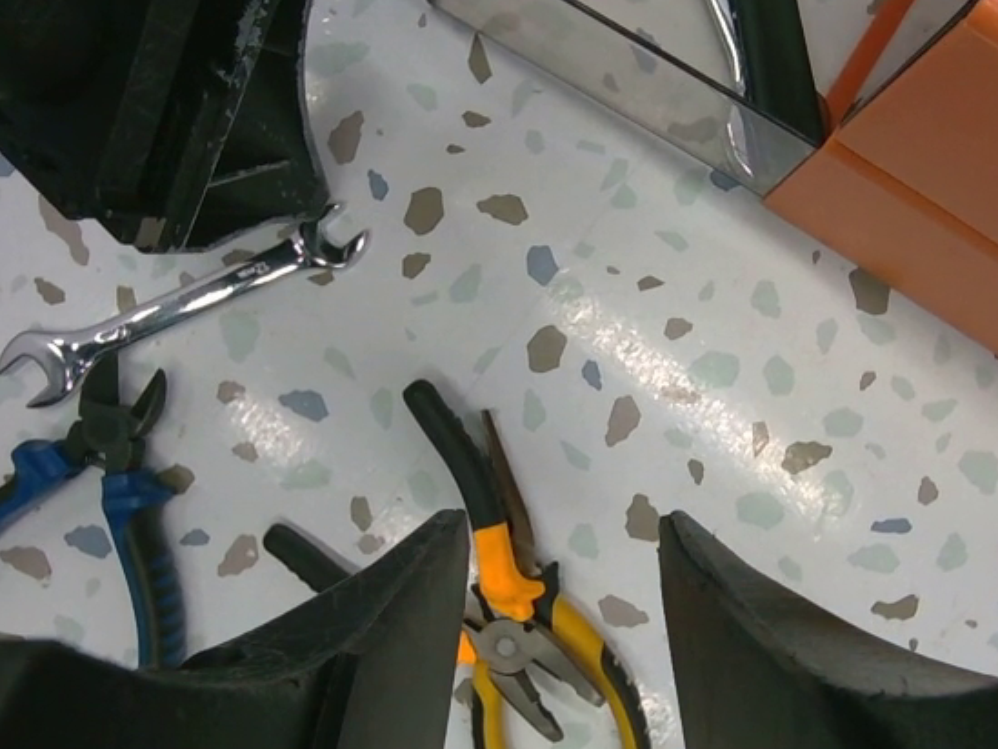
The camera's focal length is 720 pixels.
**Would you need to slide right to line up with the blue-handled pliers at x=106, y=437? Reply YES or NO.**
NO

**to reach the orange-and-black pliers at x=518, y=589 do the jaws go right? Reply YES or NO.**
NO

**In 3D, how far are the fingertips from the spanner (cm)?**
approx. 24 cm

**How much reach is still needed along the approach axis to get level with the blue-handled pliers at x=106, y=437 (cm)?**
approx. 9 cm

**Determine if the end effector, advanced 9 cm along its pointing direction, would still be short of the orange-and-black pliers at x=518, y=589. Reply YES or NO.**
NO

